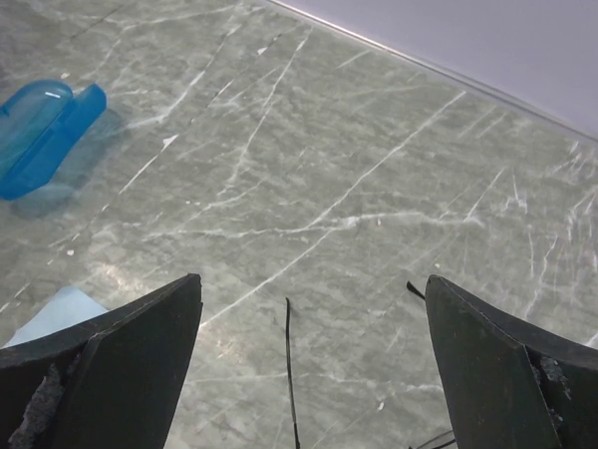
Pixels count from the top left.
Along the line the hand is pointing, how far ahead of the fingertips does the light-blue cloth seen at 70,308 lie? Answer: Approximately 94mm
Estimate the left/right move needed to align the gripper with the light-blue cloth seen at 70,308. Answer: 229mm left
